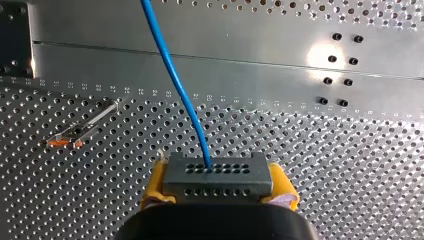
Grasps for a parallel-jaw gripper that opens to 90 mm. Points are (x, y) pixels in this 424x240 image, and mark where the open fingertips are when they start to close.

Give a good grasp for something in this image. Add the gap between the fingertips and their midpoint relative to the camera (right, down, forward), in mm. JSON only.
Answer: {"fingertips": [[76, 113], [76, 152]], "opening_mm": 44, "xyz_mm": [-146, 5, 321]}

